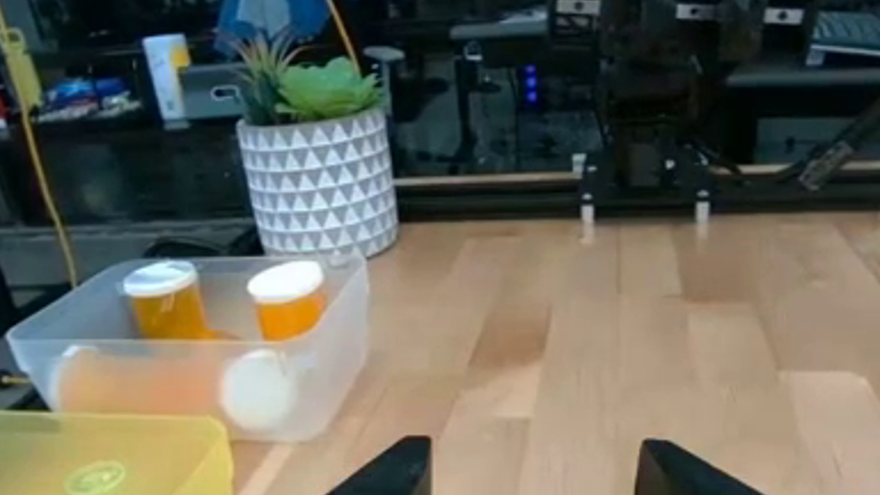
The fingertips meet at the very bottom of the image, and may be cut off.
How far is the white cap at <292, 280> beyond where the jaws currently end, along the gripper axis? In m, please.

roughly 0.343 m

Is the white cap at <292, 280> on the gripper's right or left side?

left

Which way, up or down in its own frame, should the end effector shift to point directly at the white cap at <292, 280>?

down

